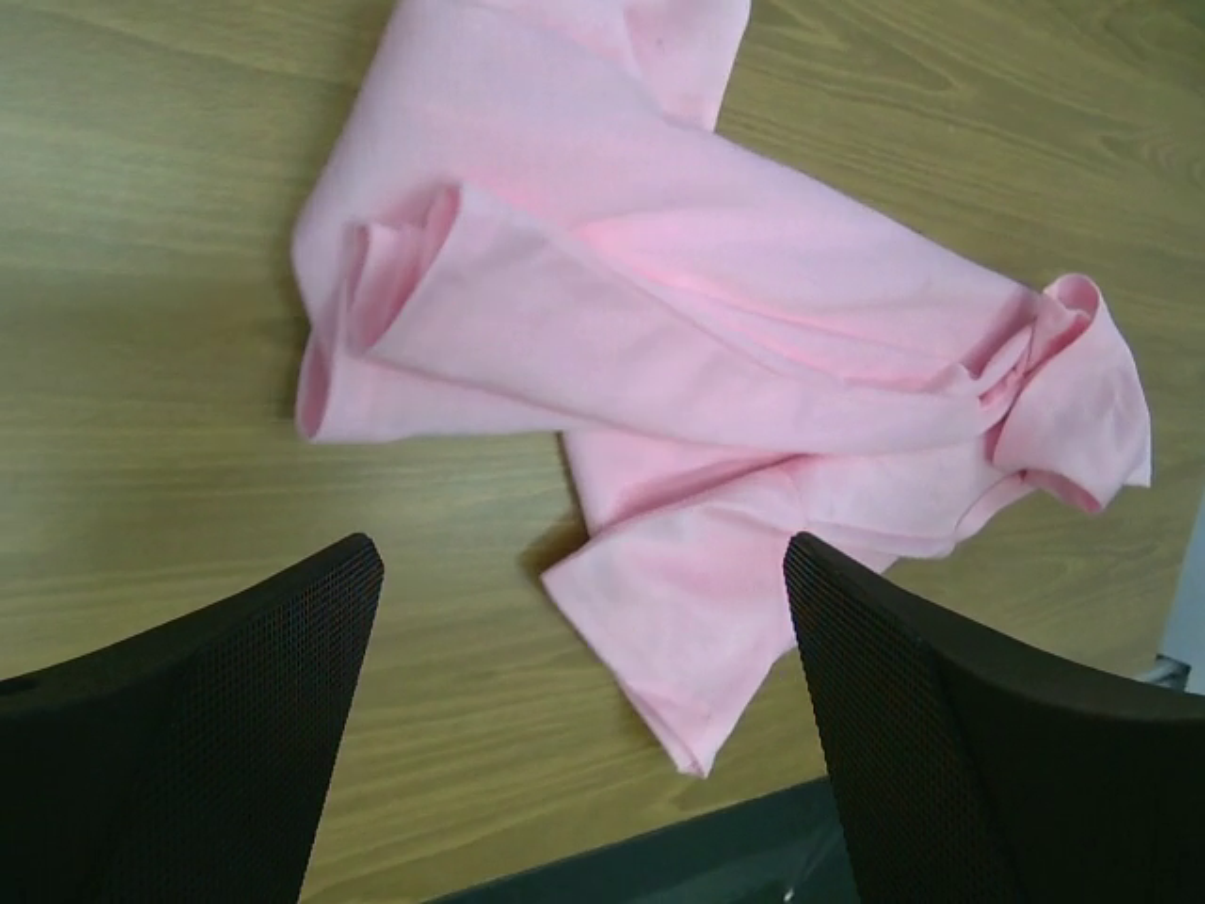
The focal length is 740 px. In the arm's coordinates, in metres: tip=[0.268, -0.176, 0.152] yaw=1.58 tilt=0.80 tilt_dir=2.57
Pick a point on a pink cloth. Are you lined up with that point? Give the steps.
Pink cloth: pixel (537, 245)
Going straight down, the gripper lands at: (413, 434)
Error right in the image ≈ 0.042 m
Error up in the image ≈ 0.063 m
Image right, in the arm's axes = (cos(yaw), sin(yaw)) = (cos(1.58), sin(1.58)) = (-0.009, 1.000)
Image up, in the arm's axes = (-sin(yaw), cos(yaw)) = (-1.000, -0.009)
Move = error right × image right + error up × image up = 0.042 × (-0.009, 1.000) + 0.063 × (-1.000, -0.009) = (-0.063, 0.041) m
New position = tip + move = (0.268, -0.176) + (-0.063, 0.041) = (0.205, -0.135) m
Distance to move = √((-0.063)² + 0.041²) = 0.075 m
Lined up (within 0.02 m)? 0.075 ≥ 0.02, so no
